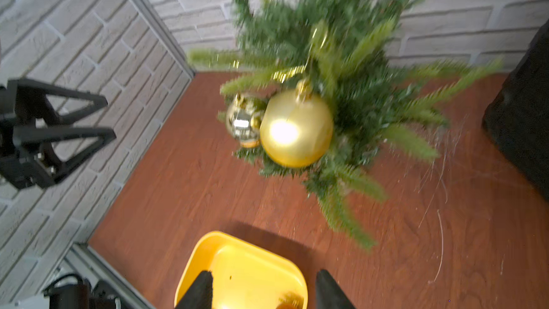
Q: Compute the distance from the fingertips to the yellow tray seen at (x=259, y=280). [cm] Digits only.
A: 37.4
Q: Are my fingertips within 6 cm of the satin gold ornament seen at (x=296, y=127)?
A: no
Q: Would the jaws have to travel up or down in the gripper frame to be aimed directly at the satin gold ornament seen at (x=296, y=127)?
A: up
